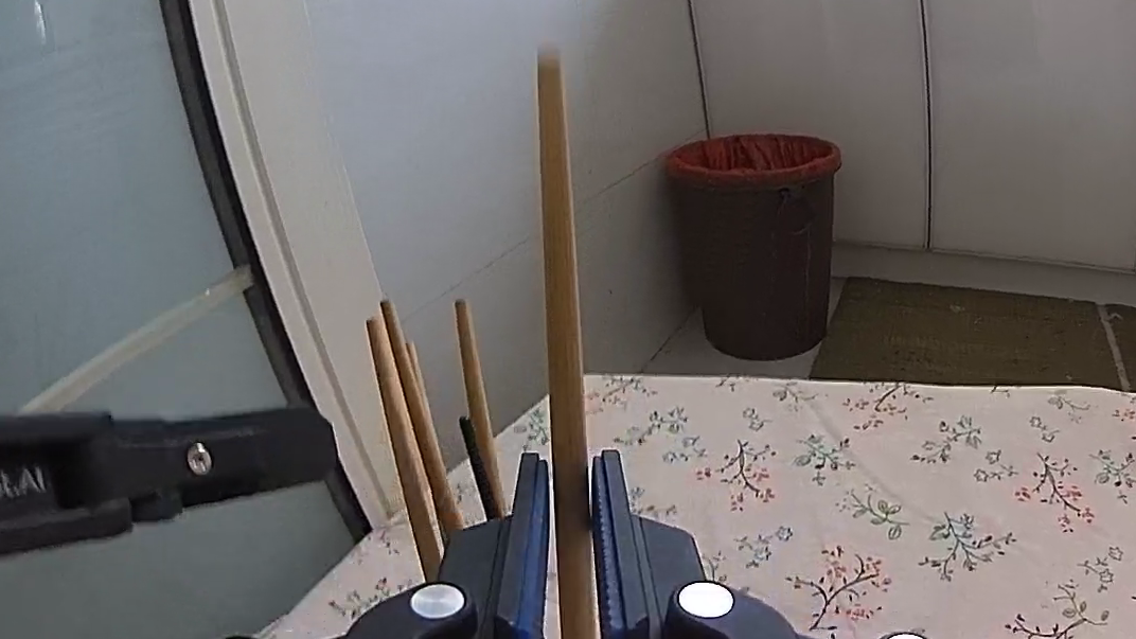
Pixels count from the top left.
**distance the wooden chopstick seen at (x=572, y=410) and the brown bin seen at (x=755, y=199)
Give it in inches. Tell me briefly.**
Just about 30.6in.

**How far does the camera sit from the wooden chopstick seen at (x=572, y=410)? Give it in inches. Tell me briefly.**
Approximately 4.8in.

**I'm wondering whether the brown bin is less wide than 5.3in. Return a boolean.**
false

